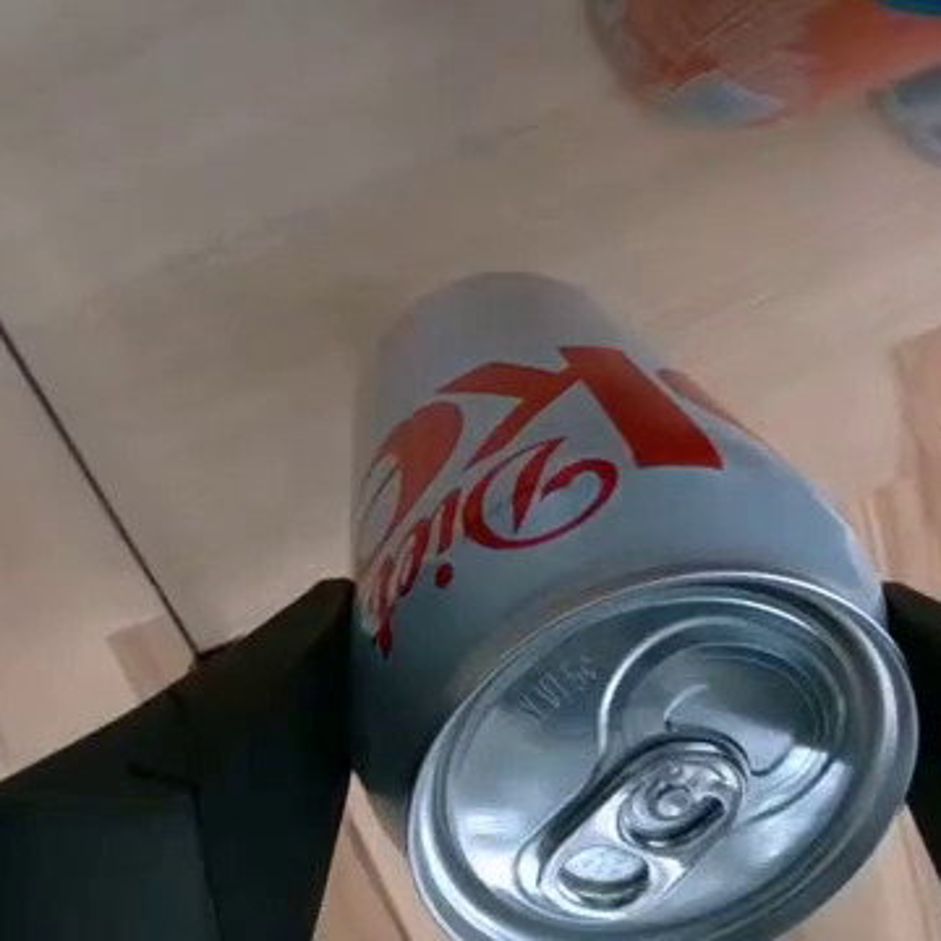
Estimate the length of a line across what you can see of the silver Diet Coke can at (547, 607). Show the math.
Real size ~ 5.5 cm
Endpoints: (354, 607), (884, 607)
Size in the image = 884 - 354 = 530 px
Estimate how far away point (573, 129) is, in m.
0.202
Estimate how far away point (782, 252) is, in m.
0.218
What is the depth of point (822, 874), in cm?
9.1
